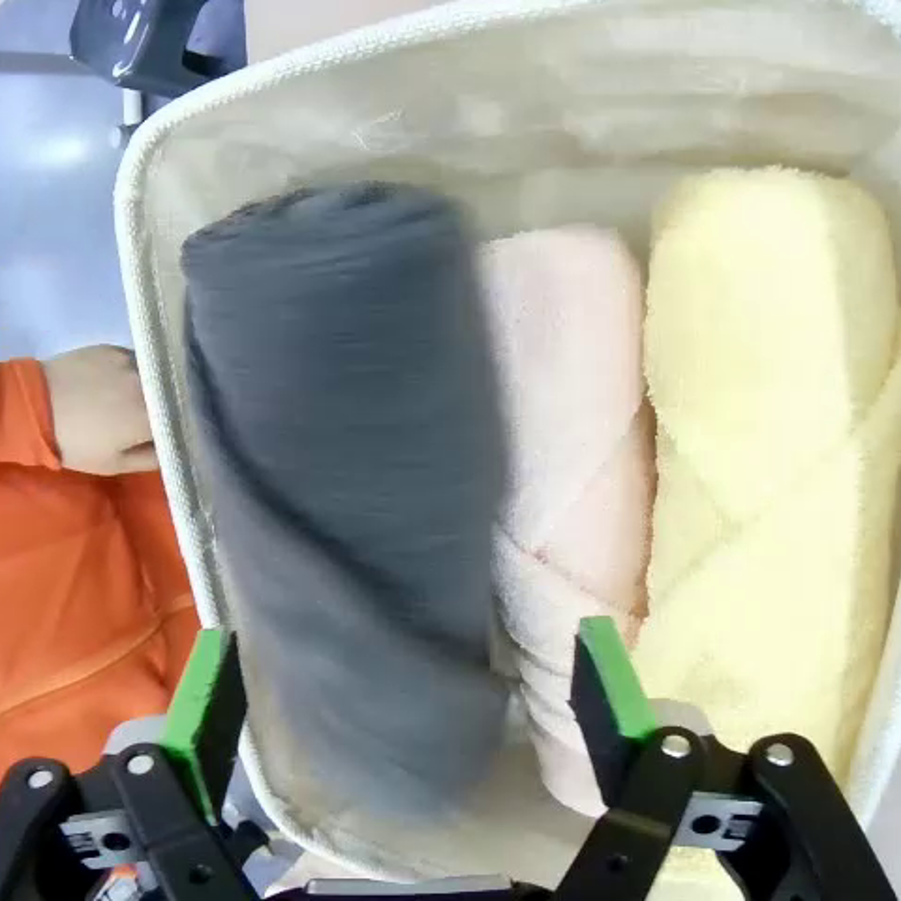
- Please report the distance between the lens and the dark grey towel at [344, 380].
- 18.7 cm
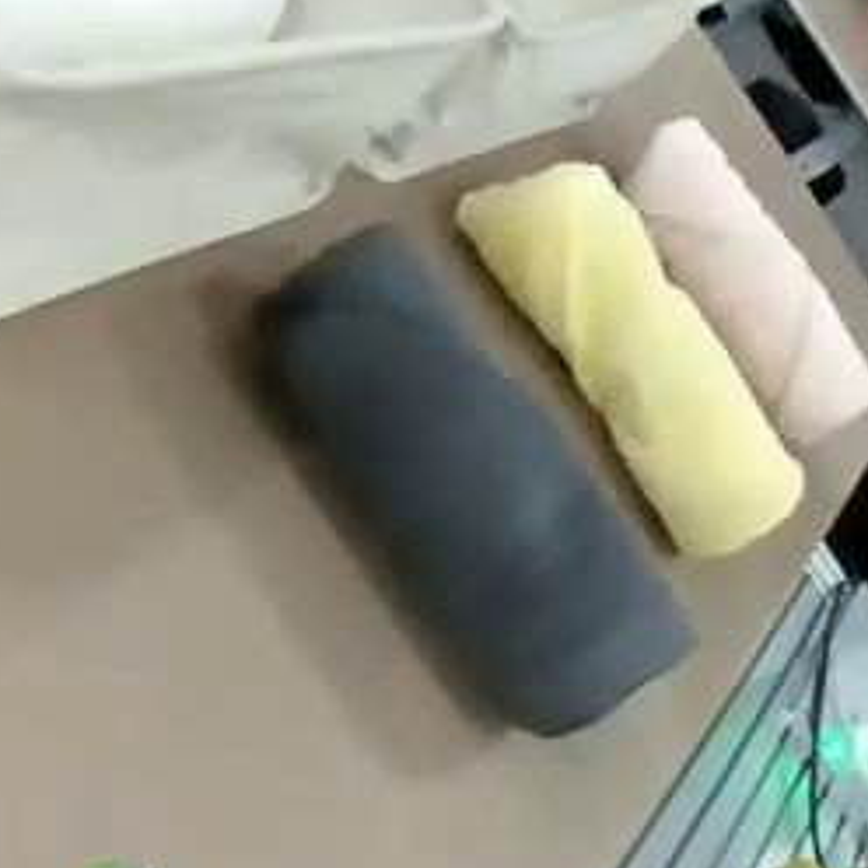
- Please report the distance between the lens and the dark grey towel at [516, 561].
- 47.3 cm
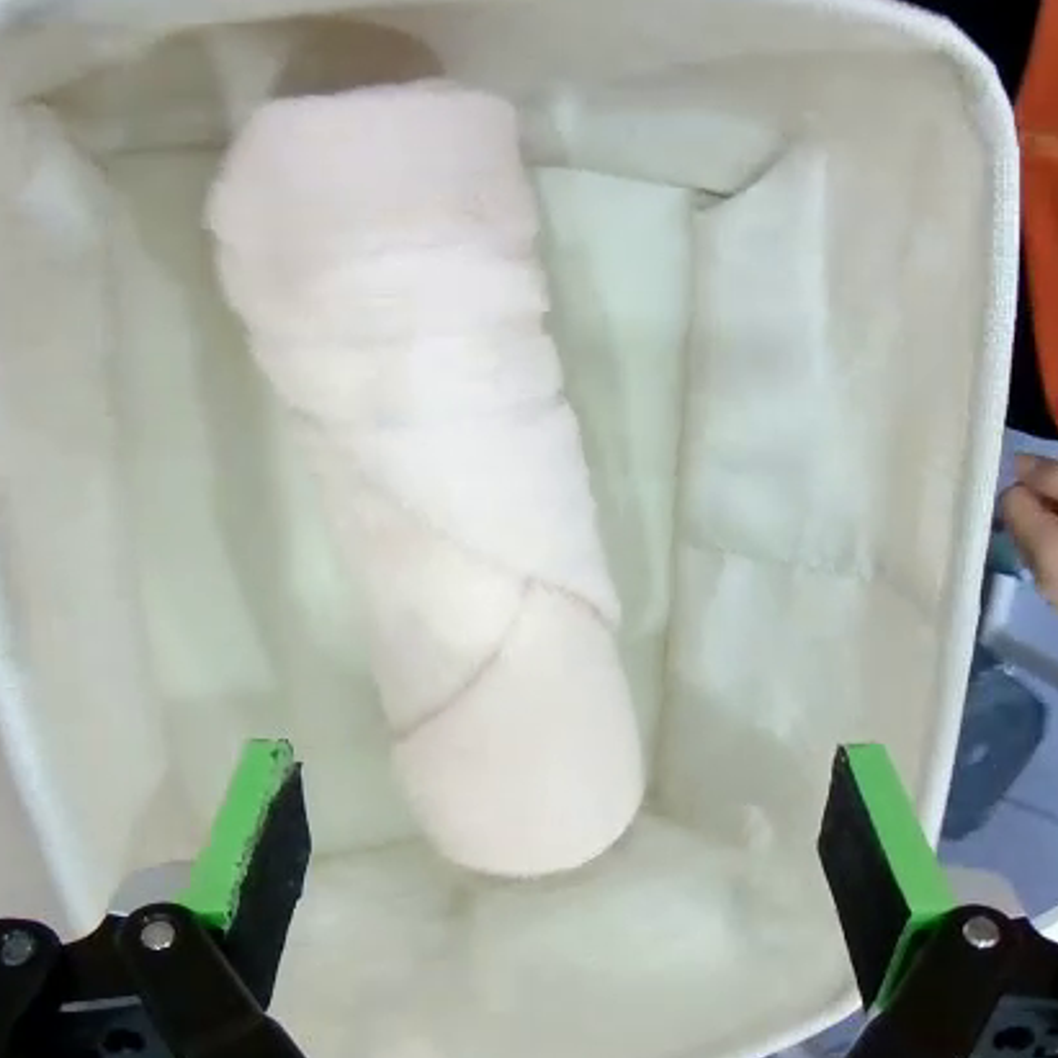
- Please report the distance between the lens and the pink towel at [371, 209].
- 18.7 cm
